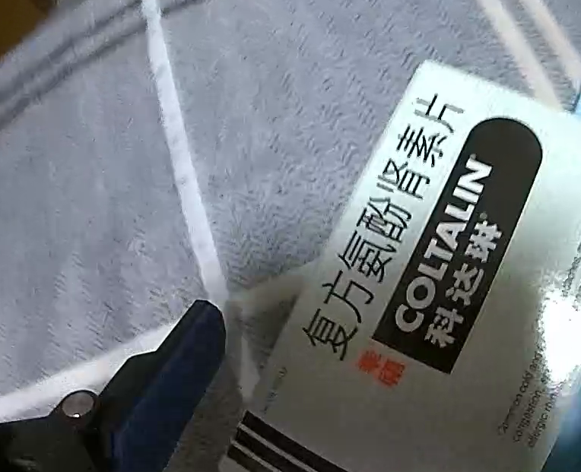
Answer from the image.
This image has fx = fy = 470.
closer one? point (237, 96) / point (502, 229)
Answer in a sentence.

Comparing point (237, 96) with point (502, 229), the nearer to the camera is point (502, 229).

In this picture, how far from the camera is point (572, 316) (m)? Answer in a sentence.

The depth at point (572, 316) is 0.090 metres.

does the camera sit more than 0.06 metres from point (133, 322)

Yep.

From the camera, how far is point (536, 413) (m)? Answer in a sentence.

Point (536, 413) appears at a camera distance of 0.088 metres.

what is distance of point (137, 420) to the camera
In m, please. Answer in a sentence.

In camera coordinates, point (137, 420) has a depth of 0.081 metres.

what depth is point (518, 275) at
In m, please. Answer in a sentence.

The camera is separated from point (518, 275) by 0.096 metres.

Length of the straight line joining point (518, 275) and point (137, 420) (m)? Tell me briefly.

Straight-line distance, point (518, 275) to point (137, 420): 0.086 metres.

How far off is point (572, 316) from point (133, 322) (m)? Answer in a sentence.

From point (133, 322) to point (572, 316) it is 0.125 metres.

